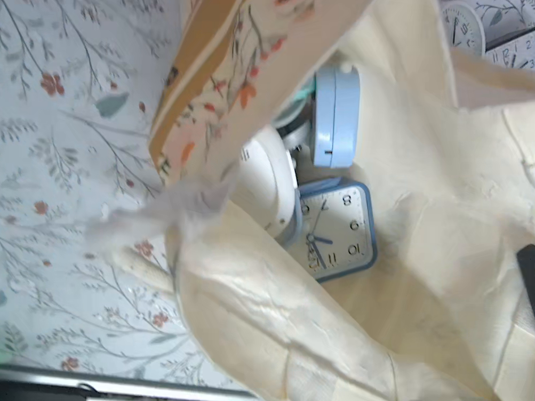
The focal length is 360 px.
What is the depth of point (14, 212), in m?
0.32
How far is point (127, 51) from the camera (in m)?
0.34
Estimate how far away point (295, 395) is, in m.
0.24
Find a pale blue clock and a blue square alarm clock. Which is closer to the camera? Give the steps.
Pale blue clock: at (335, 117), depth ≈ 32.2 cm
Blue square alarm clock: at (337, 230), depth ≈ 41.5 cm
Compare the depths: 32.2 < 41.5
Closer to the camera: pale blue clock
